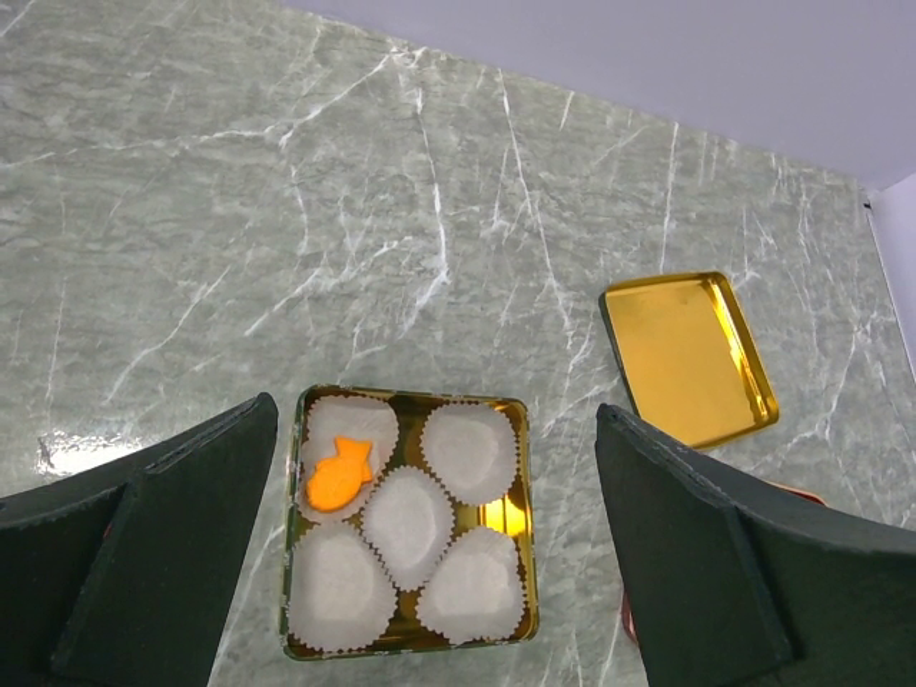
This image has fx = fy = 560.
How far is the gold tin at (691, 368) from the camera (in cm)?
56.3
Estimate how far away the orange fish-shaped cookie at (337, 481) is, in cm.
39.3
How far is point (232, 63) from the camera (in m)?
0.493
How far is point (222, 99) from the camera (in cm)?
47.9
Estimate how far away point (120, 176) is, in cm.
42.8
